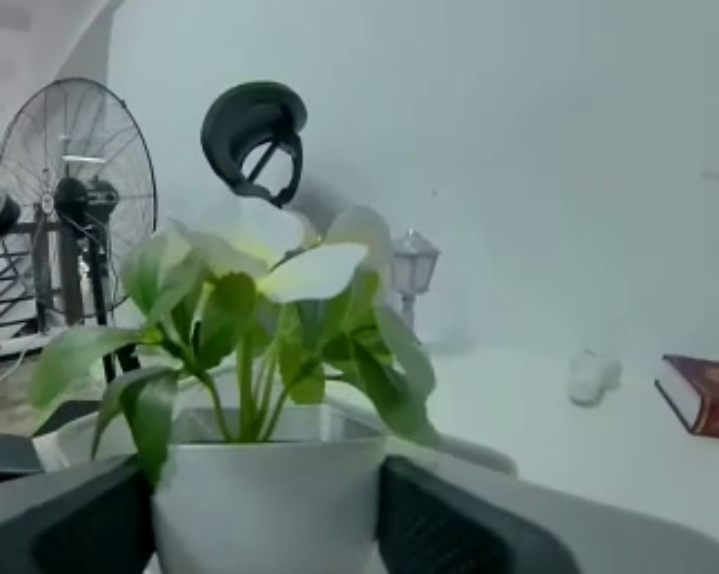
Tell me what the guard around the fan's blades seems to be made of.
The fan's guard seems to be made of thin metal wire.
What distance is the white pot at (270, 530) from the camera at?
roughly 3.0 in
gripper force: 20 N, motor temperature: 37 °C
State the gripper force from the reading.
The gripper force is 20 N.
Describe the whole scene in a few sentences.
A white pot holding a leafy green plant with white petals sits between two dark gripper fingers. Behind it are a pale wall, a dark lamp-like object and a small lantern-style post, with a large black fan on the left. A red book and a small white object rest on the white surface to the right.
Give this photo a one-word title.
Houseplant
Please give distance of point (50, 388) from point (241, 561).
roughly 3.1 in
Please report the distance between the lens and point (50, 388).
roughly 2.8 in
